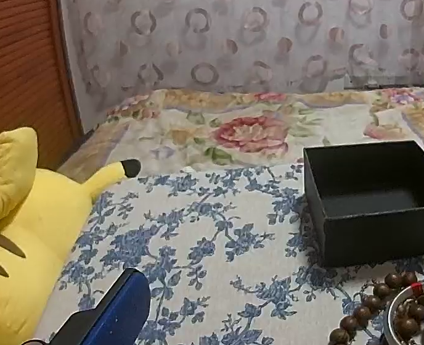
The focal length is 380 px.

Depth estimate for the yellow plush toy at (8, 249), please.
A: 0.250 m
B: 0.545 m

B

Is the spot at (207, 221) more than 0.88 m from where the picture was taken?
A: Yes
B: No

B

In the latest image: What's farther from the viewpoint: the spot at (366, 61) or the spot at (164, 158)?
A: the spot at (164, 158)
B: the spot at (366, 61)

B

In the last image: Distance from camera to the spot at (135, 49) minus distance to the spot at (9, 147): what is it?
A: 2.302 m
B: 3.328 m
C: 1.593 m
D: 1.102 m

C

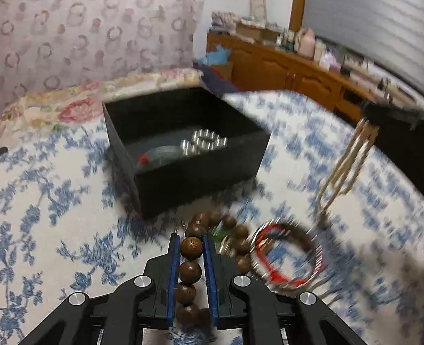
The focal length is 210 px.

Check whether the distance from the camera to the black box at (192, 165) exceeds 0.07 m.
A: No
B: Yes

B

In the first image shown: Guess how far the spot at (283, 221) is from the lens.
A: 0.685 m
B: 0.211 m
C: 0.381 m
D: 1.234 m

C

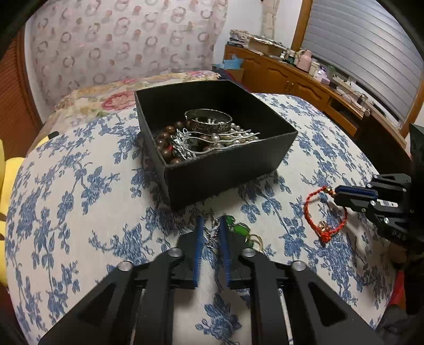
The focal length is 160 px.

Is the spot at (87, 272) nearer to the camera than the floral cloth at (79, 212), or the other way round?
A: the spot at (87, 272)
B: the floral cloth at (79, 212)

A

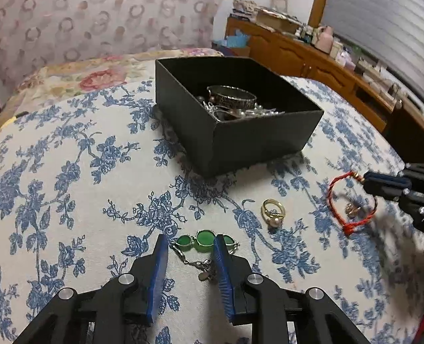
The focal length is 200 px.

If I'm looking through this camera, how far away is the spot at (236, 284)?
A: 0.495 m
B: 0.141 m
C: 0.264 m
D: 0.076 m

D

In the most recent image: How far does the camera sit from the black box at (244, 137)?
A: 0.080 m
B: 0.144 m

B

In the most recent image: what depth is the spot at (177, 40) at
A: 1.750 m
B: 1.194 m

A

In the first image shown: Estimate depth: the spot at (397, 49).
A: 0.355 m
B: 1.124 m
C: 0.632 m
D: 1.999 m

D

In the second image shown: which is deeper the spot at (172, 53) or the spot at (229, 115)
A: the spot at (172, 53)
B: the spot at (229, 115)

A

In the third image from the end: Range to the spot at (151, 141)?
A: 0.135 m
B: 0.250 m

B

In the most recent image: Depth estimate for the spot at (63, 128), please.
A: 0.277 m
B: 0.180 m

B

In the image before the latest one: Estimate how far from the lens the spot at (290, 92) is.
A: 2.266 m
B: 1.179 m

B

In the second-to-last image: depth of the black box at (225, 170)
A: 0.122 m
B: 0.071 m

A

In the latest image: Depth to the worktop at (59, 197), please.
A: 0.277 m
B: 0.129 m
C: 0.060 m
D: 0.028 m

B

